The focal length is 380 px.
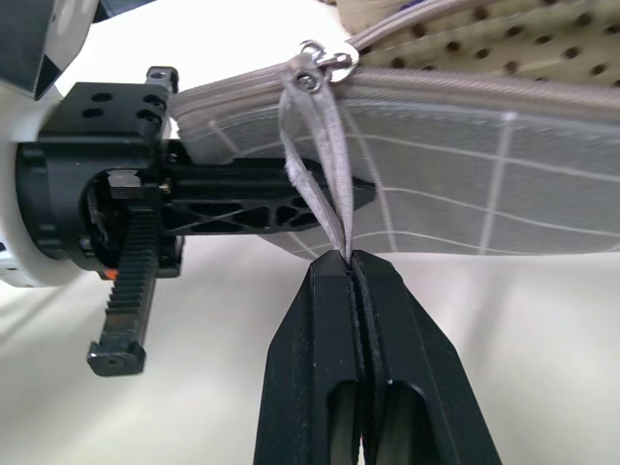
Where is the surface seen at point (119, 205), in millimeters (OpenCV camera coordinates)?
(-61, -9, 126)

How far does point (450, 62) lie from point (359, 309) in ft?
0.240

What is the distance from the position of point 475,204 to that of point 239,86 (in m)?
0.083

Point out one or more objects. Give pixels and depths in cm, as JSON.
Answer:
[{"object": "grey loop strap", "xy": [324, 165], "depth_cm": 9.8}, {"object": "zipper slider", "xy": [316, 62], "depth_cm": 8.8}]

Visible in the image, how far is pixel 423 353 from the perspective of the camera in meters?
0.063

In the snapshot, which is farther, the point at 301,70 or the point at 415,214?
the point at 415,214

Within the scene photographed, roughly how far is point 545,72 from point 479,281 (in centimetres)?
12.3

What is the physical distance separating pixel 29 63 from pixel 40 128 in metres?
0.019

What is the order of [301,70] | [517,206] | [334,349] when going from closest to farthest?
[334,349] → [301,70] → [517,206]

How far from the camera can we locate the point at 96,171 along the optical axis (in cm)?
10.8

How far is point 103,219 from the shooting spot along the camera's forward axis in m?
0.122

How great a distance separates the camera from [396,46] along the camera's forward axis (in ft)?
0.328

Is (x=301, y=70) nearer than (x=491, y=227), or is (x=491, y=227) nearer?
(x=301, y=70)

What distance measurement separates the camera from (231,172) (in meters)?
0.118

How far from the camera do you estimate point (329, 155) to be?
96mm

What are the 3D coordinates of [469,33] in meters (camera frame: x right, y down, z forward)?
(0.042, -0.051, 0.097)

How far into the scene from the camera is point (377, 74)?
0.092m

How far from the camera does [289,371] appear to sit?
0.061 m
